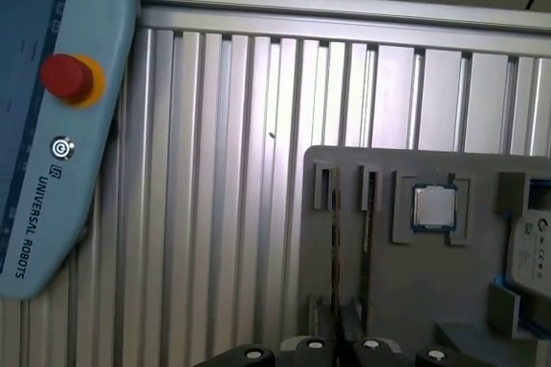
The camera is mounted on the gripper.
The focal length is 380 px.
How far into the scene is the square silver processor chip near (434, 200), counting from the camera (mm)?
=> 297
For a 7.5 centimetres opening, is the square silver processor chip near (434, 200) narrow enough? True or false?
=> True
